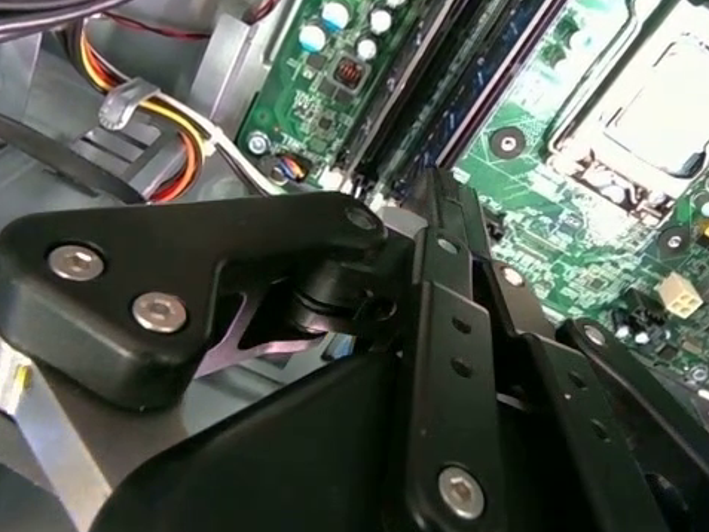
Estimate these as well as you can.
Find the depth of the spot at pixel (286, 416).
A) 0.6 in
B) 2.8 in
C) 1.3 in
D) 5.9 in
B)
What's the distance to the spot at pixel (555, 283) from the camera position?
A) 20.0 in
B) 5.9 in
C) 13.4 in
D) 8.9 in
D)
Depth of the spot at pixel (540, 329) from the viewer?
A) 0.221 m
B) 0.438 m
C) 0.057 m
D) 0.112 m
D)
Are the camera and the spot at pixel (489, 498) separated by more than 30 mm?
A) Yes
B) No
A)
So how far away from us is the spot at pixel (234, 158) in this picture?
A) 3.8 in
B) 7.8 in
B)
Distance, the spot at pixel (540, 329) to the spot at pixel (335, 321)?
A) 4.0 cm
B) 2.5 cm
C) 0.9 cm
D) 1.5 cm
A)
